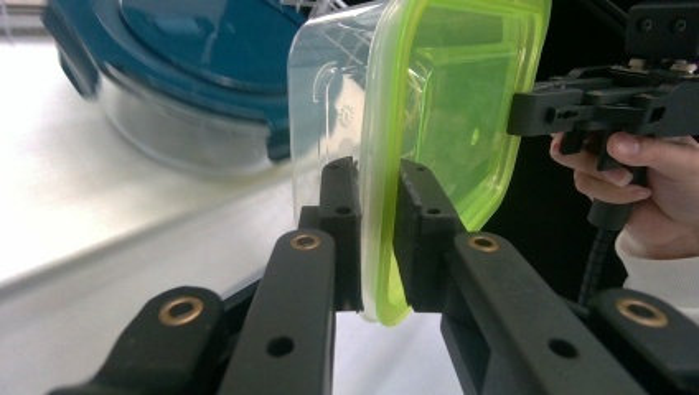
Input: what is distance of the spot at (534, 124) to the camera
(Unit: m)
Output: Approximately 0.193 m
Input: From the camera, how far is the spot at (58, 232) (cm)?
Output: Approximately 33.4 cm
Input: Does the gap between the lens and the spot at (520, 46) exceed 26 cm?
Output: No
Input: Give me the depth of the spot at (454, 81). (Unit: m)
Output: Approximately 0.181 m
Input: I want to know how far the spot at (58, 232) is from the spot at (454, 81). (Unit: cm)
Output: Approximately 37.3 cm
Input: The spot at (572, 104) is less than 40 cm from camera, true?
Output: Yes
